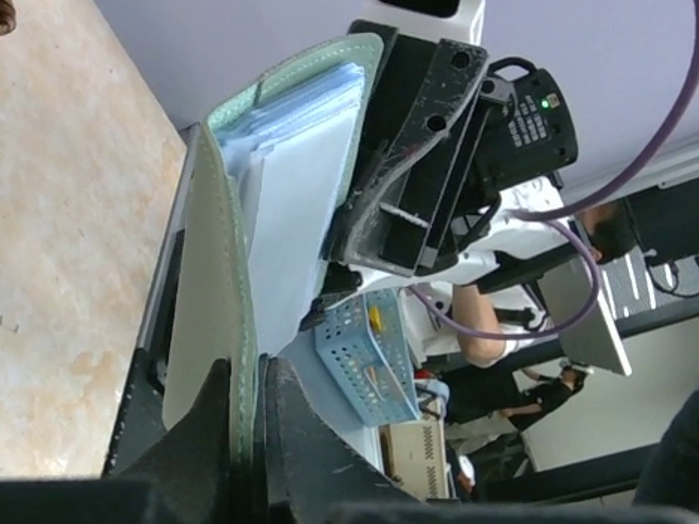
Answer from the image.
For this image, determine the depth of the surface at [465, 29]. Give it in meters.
Its depth is about 0.307 m.
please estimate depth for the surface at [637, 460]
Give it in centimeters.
It's roughly 428.3 cm from the lens.
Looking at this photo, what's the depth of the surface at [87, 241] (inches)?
18.1 in, roughly.
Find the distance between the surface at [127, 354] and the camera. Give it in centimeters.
It's roughly 46.0 cm from the lens.
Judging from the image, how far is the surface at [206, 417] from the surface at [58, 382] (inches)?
Close to 12.3 in.
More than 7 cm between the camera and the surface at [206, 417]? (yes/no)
yes
